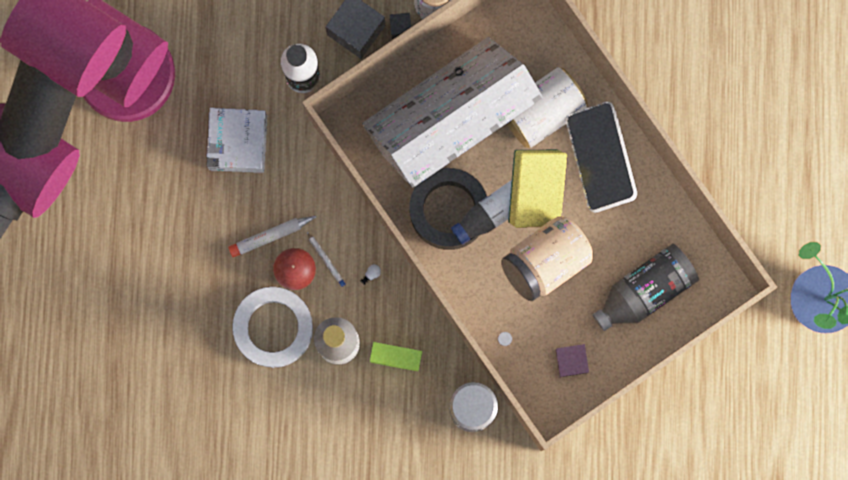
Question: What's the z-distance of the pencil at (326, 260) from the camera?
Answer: 10.7 ft

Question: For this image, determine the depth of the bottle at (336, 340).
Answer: 10.2 ft

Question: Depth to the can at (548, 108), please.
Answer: 10.6 ft

